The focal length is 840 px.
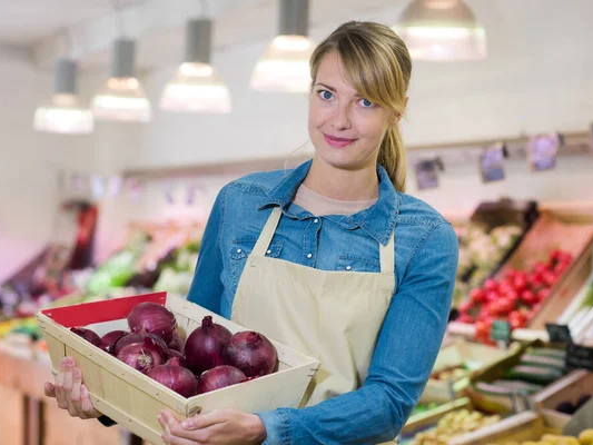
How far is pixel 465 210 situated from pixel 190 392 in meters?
3.85

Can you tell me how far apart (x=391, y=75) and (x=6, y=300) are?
633cm

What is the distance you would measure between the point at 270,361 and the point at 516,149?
3348 millimetres

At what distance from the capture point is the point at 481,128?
4.96 m

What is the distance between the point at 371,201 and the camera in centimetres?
183

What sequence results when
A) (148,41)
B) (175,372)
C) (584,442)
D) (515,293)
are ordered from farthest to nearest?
(148,41) → (515,293) → (584,442) → (175,372)

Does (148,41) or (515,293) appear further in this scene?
(148,41)

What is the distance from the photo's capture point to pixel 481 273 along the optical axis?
4805mm

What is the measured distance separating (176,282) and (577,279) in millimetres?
3080

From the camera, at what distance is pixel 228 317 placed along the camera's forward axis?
1875 mm

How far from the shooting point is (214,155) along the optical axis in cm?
713

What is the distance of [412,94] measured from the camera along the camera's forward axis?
5.29 meters

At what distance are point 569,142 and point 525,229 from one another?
550 millimetres

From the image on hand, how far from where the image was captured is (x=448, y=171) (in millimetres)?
5198

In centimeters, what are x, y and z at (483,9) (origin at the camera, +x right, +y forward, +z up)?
(109, 493, 125)

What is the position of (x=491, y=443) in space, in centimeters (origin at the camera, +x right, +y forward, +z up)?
(74, 319, -84)

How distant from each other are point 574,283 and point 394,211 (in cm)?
275

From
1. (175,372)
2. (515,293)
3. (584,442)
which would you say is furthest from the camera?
(515,293)

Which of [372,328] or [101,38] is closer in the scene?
[372,328]

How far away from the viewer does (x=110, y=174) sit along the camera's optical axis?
823 centimetres

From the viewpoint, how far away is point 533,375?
373 cm

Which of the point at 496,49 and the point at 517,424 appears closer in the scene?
the point at 517,424

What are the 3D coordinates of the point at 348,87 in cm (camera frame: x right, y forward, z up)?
(10, 166, 27)
